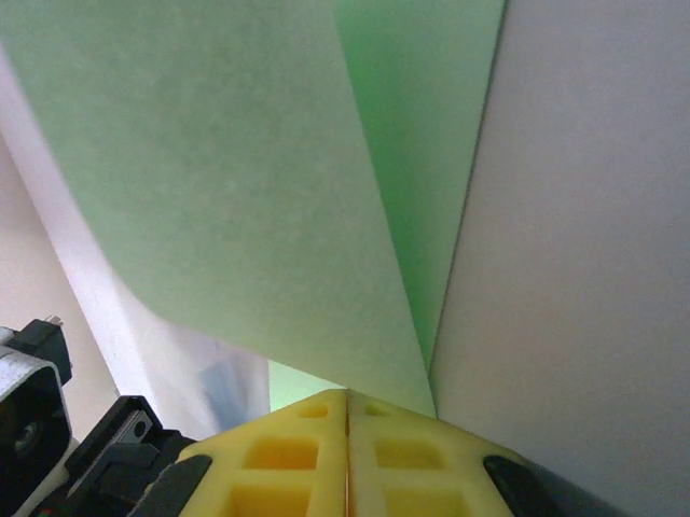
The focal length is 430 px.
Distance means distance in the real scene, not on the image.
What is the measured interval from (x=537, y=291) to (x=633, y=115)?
0.071 ft

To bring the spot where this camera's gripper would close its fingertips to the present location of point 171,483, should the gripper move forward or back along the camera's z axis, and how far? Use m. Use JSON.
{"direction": "back", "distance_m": 0.037}

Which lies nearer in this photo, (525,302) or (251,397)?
(525,302)

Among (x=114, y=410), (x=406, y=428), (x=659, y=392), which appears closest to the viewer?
(x=659, y=392)

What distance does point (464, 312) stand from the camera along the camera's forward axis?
0.202 feet

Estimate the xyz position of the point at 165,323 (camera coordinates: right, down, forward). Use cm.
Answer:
(-8.8, 3.2, 21.0)

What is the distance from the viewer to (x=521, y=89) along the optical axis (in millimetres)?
44

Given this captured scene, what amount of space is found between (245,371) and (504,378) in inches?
4.11

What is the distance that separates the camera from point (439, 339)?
68 millimetres

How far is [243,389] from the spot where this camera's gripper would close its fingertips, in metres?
0.074

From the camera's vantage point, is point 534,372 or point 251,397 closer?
point 534,372

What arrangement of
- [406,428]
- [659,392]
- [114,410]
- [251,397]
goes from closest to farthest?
1. [659,392]
2. [406,428]
3. [251,397]
4. [114,410]

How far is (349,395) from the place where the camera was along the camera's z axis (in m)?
0.086

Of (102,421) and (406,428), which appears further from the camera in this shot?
(102,421)

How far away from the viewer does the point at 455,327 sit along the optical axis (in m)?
0.064

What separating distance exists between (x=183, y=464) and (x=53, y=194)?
0.378 meters

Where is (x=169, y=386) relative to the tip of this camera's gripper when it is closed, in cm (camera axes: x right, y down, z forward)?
(-11.3, 4.8, 17.7)

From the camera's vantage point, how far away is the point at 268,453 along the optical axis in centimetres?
7.2

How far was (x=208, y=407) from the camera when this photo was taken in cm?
20.8

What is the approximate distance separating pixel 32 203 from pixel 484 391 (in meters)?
0.653

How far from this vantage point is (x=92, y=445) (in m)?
0.159

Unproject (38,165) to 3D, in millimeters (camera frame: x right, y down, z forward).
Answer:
(-264, -81, 363)

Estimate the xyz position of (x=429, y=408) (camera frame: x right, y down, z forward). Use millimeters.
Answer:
(16, 28, 77)

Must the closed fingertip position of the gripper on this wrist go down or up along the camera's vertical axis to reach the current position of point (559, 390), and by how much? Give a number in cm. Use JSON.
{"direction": "up", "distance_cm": 1.7}

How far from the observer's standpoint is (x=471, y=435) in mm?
69

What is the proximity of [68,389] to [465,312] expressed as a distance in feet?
2.328
